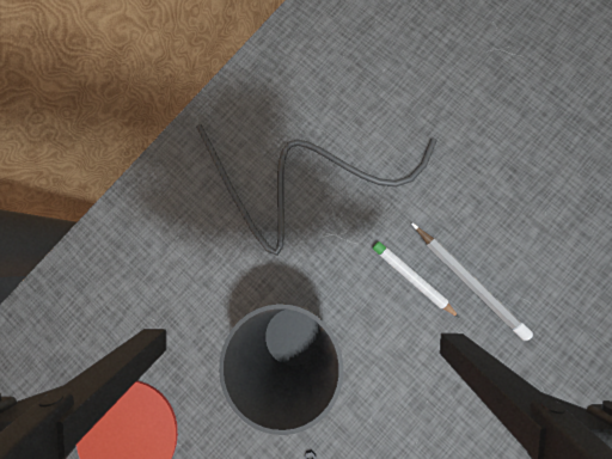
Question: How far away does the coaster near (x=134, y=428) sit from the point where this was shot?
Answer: I'd estimate 29.3 cm.

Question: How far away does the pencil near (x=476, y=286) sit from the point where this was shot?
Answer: I'd estimate 28.4 cm.

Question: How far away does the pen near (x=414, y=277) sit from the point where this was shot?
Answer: I'd estimate 28.8 cm.

